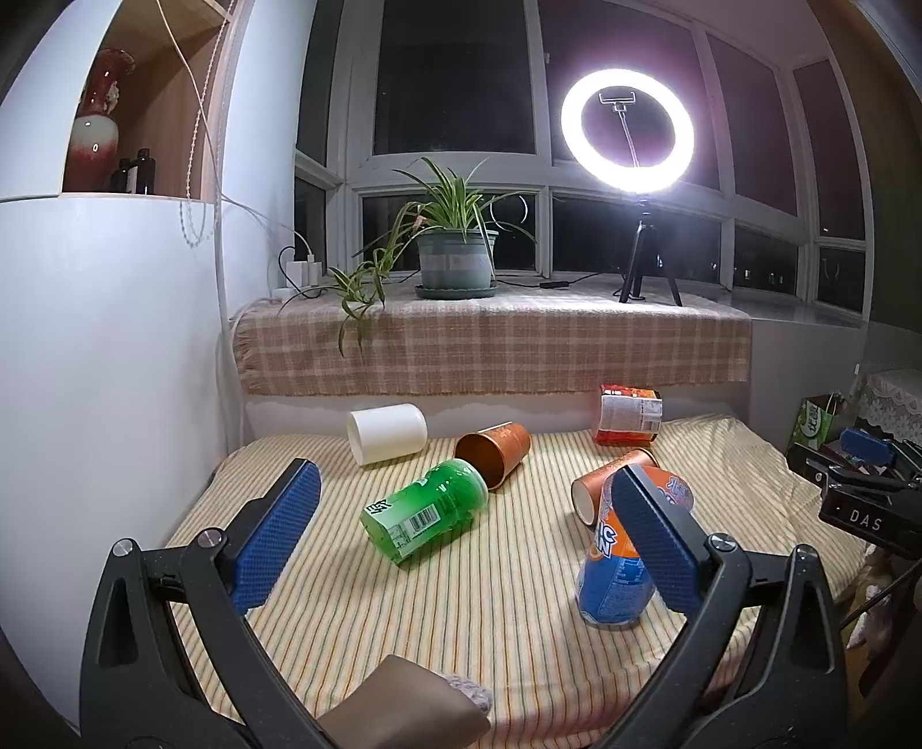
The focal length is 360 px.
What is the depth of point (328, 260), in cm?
112.0
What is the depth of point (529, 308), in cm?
50.1
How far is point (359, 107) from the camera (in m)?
0.988
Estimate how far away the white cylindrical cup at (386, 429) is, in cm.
47.1
